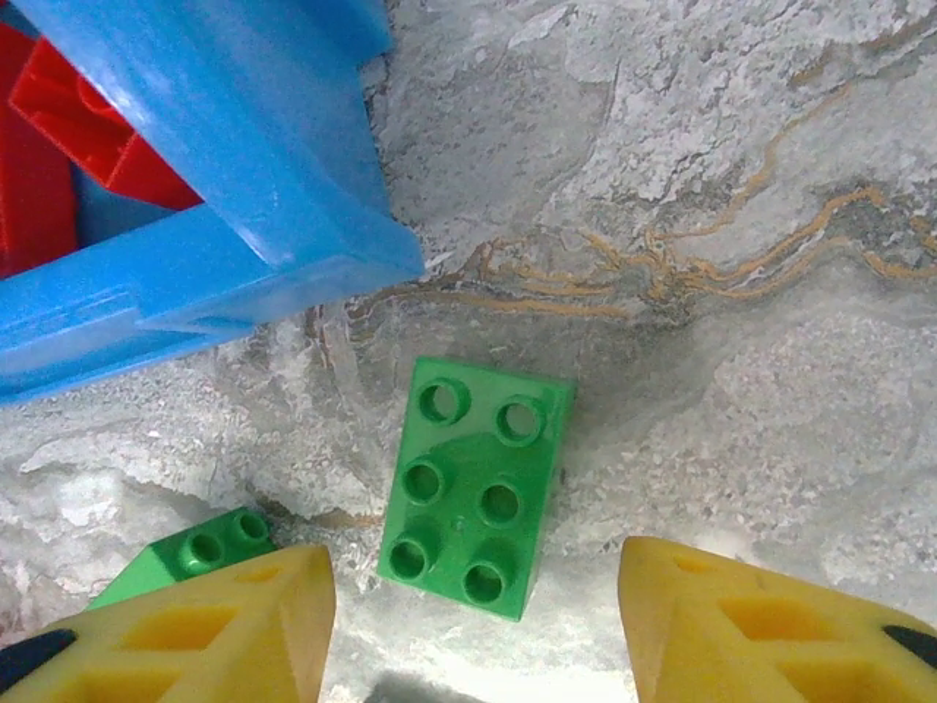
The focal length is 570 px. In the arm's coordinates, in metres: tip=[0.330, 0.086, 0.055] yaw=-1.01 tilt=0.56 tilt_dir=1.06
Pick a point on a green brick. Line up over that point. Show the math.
Green brick: at (483, 428)
Spot straight below the gripper: (504, 537)
Offset right in the picture ~ -0.003 m
Offset up in the picture ~ 0.021 m
Picture right, in the arm's axes = (cos(yaw), sin(yaw)) = (cos(-1.01), sin(-1.01)) = (0.532, -0.847)
Picture up, in the arm's axes = (-sin(yaw), cos(yaw)) = (0.847, 0.532)
Move = offset right * picture right + offset up * picture up = -0.003 * (0.532, -0.847) + 0.021 * (0.847, 0.532) = (0.016, 0.014) m
Target = tip + move = (0.330, 0.086) + (0.016, 0.014) = (0.346, 0.100) m
Length of the move = sqrt(0.016**2 + 0.014**2) = 0.021 m
Lined up already (within 0.02 m)? 0.021 >= 0.02, so no
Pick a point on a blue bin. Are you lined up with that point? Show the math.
Blue bin: at (242, 88)
Spot straight below the gripper: (504, 537)
Offset right in the picture ~ -0.014 m
Offset up in the picture ~ 0.064 m
Picture right, in the arm's axes = (cos(yaw), sin(yaw)) = (cos(-1.01), sin(-1.01)) = (0.532, -0.847)
Picture up, in the arm's axes = (-sin(yaw), cos(yaw)) = (0.847, 0.532)
Move = offset right * picture right + offset up * picture up = -0.014 * (0.532, -0.847) + 0.064 * (0.847, 0.532) = (0.047, 0.046) m
Target = tip + move = (0.330, 0.086) + (0.047, 0.046) = (0.377, 0.132) m
Length of the move = sqrt(0.047**2 + 0.046**2) = 0.066 m
Lined up (within 0.02 m)? 0.066 >= 0.02, so no
